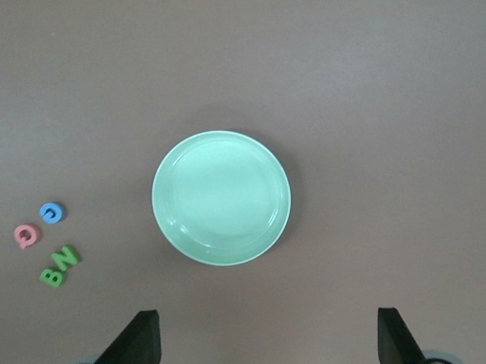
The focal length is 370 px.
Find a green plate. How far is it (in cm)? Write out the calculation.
Pixel: (223, 198)
Opposite edges: (151, 198), (291, 198)
Size in pixels = 291 - 151 = 140 px
Actual size ~ 20.0 cm
Depth = focal length * actual size / size in pixels = 370 * 20.0 / 140 = 52.9 cm
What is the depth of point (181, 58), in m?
0.52
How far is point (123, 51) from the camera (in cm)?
51.6
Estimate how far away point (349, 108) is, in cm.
53.2
